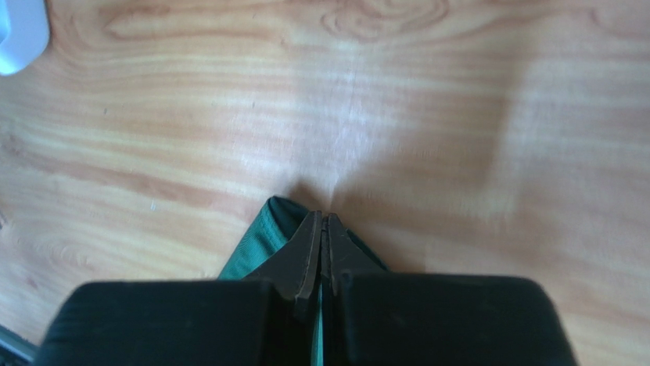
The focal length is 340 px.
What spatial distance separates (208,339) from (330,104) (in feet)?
0.40

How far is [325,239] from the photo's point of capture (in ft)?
0.36

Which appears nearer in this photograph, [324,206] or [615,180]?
[615,180]

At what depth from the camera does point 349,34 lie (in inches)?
5.01

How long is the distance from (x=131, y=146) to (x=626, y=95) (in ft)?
0.76

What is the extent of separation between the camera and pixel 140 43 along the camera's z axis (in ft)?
0.56

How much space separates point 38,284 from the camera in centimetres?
34.1

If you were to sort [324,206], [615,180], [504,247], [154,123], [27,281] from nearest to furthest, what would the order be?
[615,180] → [504,247] → [324,206] → [154,123] → [27,281]

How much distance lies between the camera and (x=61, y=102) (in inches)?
8.46

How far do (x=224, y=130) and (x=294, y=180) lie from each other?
44mm

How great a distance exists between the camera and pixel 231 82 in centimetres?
15.6

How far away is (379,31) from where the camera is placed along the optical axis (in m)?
0.12

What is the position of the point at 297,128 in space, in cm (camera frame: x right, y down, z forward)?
(-1.2, -2.4, 15.1)

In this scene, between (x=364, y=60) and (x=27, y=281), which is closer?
(x=364, y=60)

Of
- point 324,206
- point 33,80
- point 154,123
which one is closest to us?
point 324,206

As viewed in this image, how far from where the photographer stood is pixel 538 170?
118mm

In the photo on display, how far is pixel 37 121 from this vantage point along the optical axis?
234mm

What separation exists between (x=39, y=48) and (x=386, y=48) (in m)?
0.20

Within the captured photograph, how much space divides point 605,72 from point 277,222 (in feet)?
0.43

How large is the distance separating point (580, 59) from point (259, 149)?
0.13 m

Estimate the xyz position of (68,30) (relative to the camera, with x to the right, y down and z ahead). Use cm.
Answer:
(-14.6, -8.7, 18.8)

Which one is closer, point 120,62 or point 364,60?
point 364,60

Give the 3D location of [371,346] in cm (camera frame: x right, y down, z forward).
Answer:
(0.4, 1.5, 3.0)
